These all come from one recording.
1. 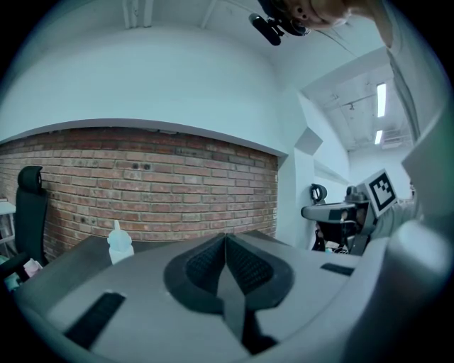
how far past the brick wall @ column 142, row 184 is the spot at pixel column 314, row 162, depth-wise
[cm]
64.1 cm
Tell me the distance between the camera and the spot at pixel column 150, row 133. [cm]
54.5 cm
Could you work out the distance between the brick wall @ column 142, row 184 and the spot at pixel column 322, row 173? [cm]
241.0 cm
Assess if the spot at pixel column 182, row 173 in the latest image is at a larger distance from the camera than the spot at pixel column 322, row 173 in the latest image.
No
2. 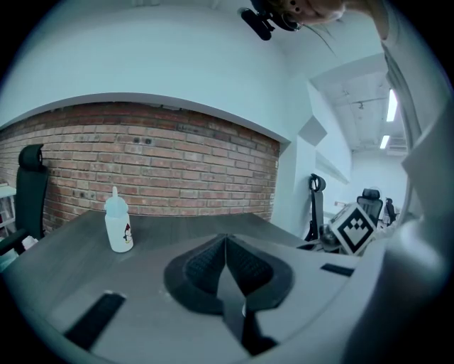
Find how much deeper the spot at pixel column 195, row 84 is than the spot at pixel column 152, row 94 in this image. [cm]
8.1 cm
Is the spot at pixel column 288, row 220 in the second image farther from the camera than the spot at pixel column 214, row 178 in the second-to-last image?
Yes
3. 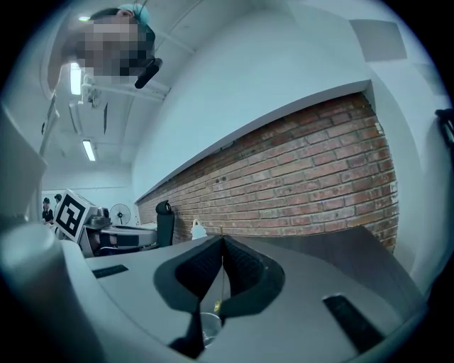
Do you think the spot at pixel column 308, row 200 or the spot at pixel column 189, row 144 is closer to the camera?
The spot at pixel column 308, row 200
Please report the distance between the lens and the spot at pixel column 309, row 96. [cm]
33.6 cm
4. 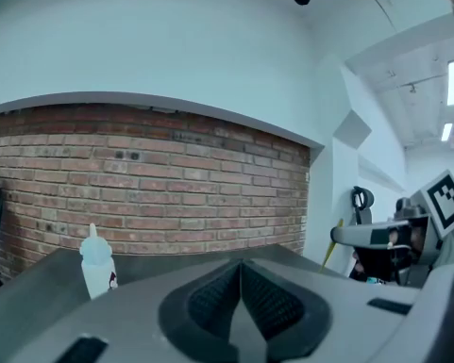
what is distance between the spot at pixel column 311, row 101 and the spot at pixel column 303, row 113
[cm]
17.5 cm
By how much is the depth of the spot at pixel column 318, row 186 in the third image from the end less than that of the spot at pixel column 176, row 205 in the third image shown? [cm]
52.6 cm
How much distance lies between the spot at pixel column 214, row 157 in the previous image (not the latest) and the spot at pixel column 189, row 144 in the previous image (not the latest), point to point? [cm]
24.3 cm
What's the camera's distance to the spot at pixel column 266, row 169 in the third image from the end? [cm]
91.2 cm
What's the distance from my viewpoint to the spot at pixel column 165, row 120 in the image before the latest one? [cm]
124.1 cm
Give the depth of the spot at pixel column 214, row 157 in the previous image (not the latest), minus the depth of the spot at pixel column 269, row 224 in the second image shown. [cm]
20.4 cm
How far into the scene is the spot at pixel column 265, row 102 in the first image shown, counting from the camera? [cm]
81.4 cm
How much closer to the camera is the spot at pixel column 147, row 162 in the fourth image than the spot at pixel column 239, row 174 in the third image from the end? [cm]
19.7 cm
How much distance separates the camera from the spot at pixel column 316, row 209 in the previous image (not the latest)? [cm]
44.6 cm
